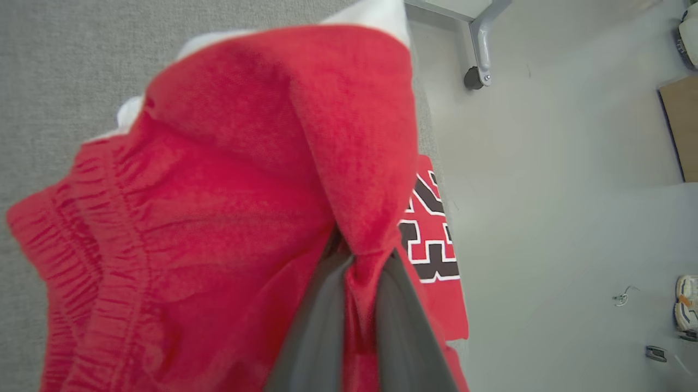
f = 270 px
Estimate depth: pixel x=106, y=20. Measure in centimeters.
~15.3 centimeters.
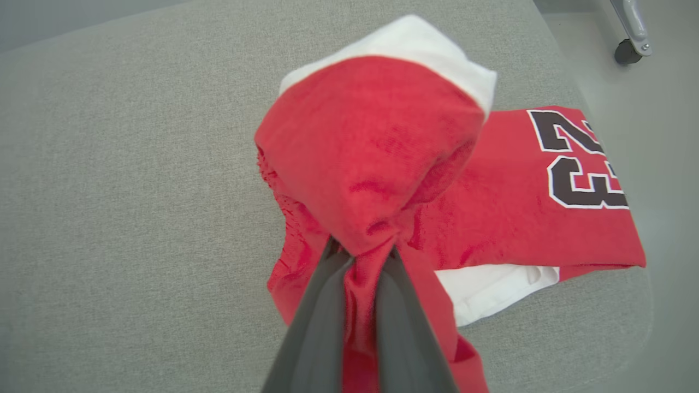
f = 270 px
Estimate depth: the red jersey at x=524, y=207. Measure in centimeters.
~20.5 centimeters.
